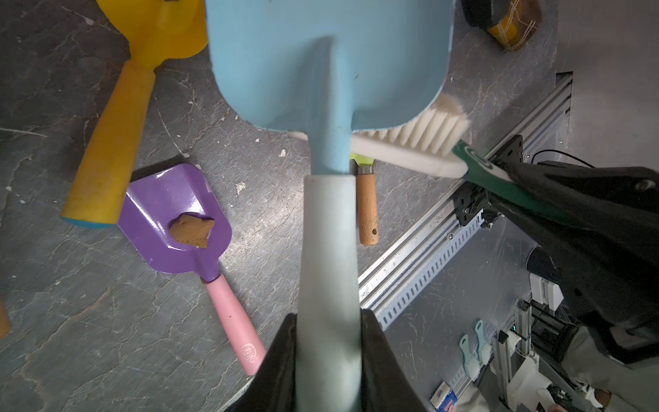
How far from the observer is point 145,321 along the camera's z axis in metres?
0.209

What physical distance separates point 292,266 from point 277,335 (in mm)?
191

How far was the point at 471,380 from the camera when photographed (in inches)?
24.22

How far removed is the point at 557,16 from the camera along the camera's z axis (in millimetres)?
424

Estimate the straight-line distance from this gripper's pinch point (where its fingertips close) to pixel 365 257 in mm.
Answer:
236

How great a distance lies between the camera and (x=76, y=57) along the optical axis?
15.2cm

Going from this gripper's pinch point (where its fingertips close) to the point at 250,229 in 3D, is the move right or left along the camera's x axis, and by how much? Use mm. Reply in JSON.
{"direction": "left", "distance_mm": 80}

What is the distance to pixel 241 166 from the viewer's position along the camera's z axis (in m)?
0.216

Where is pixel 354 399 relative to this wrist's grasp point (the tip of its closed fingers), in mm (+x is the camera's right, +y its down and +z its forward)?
(7, 1, -33)

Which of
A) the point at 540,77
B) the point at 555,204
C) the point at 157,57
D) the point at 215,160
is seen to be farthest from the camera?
the point at 540,77

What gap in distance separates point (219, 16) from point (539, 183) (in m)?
0.147

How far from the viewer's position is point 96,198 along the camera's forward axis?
0.136m

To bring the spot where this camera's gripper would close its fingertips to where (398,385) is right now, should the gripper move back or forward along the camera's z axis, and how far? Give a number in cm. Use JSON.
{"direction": "back", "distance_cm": 3.5}

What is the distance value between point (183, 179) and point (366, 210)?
0.181m

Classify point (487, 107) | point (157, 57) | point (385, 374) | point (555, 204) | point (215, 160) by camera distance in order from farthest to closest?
point (487, 107) > point (215, 160) > point (157, 57) > point (555, 204) > point (385, 374)

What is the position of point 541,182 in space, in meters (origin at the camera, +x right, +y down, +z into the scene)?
(0.100, -0.006, 0.108)

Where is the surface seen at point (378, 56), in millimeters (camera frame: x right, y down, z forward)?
(16, -42, 74)

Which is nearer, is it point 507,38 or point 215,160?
point 215,160

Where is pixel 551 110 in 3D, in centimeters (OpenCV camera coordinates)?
(47.2, -17.1, 48.8)

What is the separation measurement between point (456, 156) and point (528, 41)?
46.9 centimetres

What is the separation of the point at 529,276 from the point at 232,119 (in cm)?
84.8

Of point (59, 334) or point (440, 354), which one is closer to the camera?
point (59, 334)

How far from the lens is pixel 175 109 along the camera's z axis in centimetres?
18.3

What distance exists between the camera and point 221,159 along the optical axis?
0.680 ft

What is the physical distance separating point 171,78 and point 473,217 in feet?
1.543

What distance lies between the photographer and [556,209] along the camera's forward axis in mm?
109
